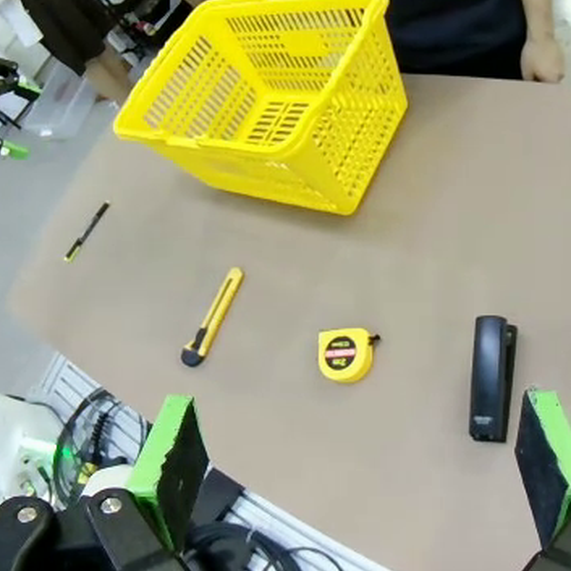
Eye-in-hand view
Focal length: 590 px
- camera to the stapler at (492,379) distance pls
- Depth: 51.4 cm.
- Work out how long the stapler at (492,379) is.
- It comes to about 11.8 cm.
